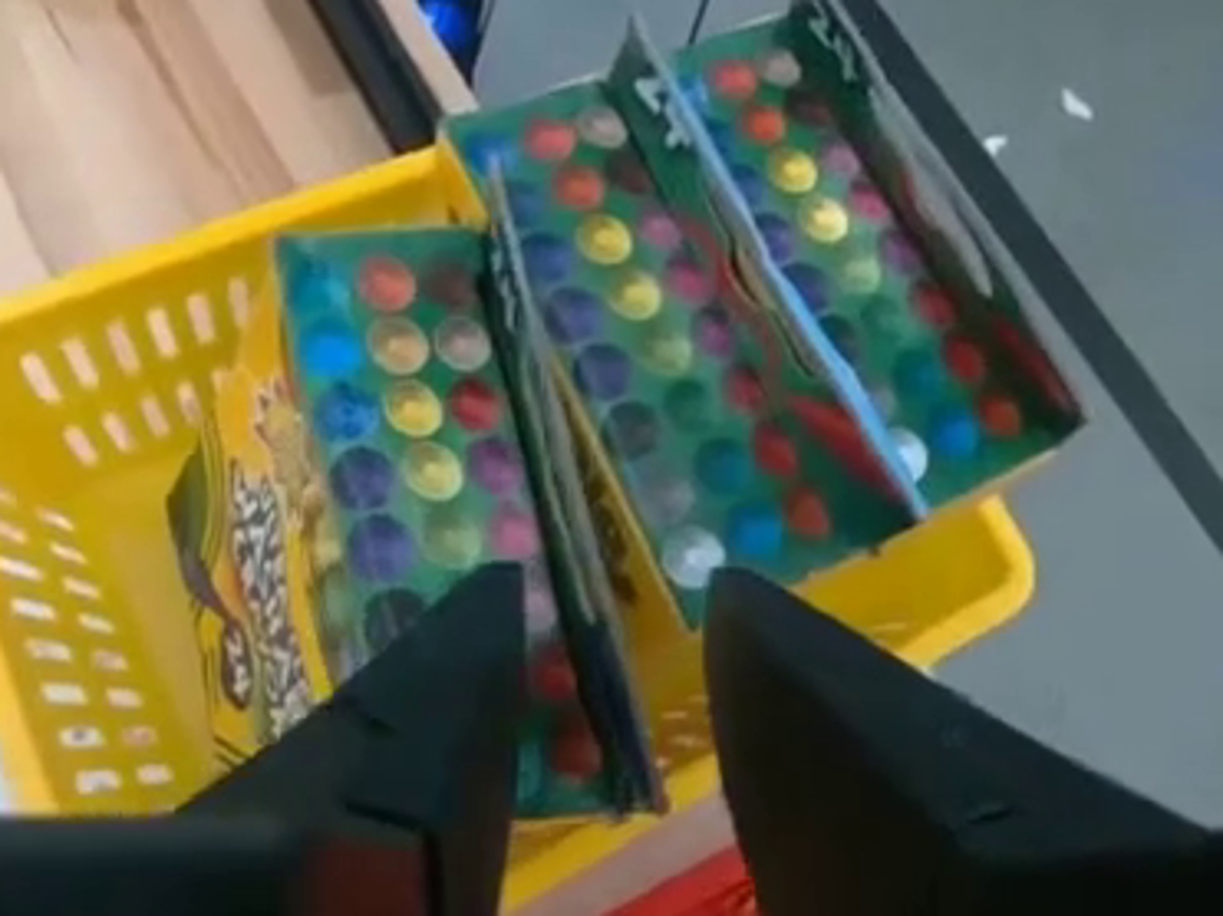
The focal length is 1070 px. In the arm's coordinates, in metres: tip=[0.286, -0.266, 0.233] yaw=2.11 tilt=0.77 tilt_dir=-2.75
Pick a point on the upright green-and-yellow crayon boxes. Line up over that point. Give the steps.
Upright green-and-yellow crayon boxes: pixel (624, 387)
Where the gripper would land: (633, 607)
Error right in the image ≈ 0.001 m
Error up in the image ≈ 0.027 m
Image right, in the arm's axes = (cos(yaw), sin(yaw)) = (cos(2.11), sin(2.11)) = (-0.513, 0.858)
Image up, in the arm's axes = (-sin(yaw), cos(yaw)) = (-0.858, -0.513)
Move = error right × image right + error up × image up = 0.001 × (-0.513, 0.858) + 0.027 × (-0.858, -0.513) = (-0.024, -0.013) m
Target = tip + move = (0.286, -0.266) + (-0.024, -0.013) = (0.262, -0.279) m
Length of the move = √((-0.024)² + (-0.013)²) = 0.027 m
Lined up to begin with (within 0.02 m)? 0.027 ≥ 0.02, so no
